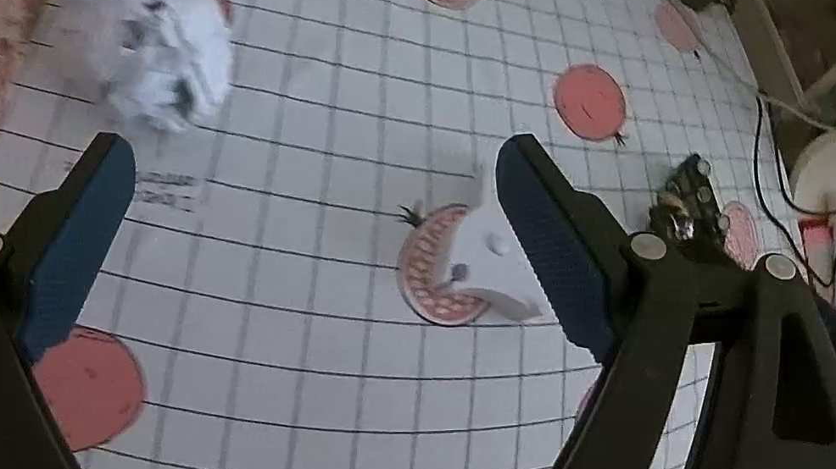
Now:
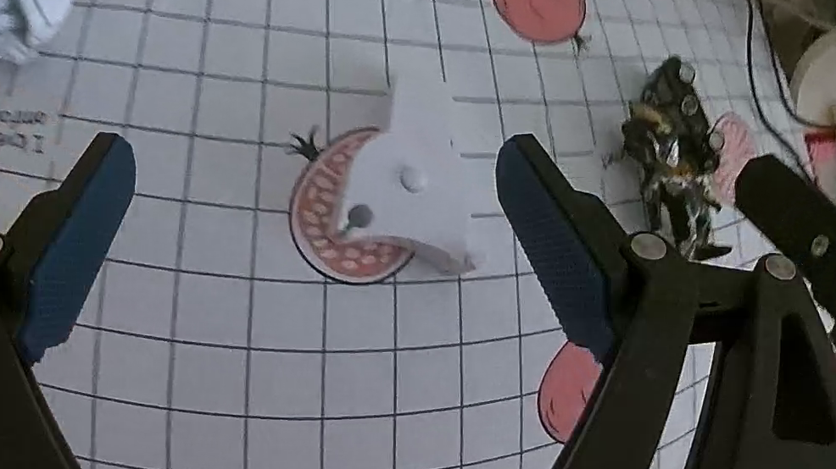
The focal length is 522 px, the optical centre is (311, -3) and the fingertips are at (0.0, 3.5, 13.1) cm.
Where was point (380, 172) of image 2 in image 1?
[475, 239]
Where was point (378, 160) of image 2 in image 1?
[473, 230]
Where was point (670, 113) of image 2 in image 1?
[688, 200]
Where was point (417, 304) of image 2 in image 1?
[491, 342]
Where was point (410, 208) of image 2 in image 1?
[497, 267]
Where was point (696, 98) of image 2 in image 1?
[710, 188]
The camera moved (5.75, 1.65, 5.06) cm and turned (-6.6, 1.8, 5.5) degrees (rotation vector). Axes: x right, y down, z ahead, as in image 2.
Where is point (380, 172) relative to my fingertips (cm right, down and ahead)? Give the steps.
Same point in image 1: (475, 239)
Lens distortion: too large to triangulate
Estimated depth ≈ 19.6 cm
Right of the camera ≈ 2.7 cm
Down from the camera ≈ 6.9 cm
From the fingertips = (right, down, depth) − fingertips = (2.7, 6.9, 19.6) − (0.0, 3.5, 13.1) = (2.7, 3.4, 6.5) cm
If I closed now, would that point be between the fingertips? no
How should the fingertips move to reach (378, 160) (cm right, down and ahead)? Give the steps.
Same point in image 1: (473, 230)
Lens distortion: too large to triangulate
Estimated depth ≈ 19.9 cm
Right of the camera ≈ 2.7 cm
Down from the camera ≈ 6.5 cm
From the fingertips = (right, down, depth) − fingertips = (2.7, 6.5, 19.9) − (0.0, 3.5, 13.1) = (2.7, 3.0, 6.8) cm
If I closed now, would that point be between the fingertips? no
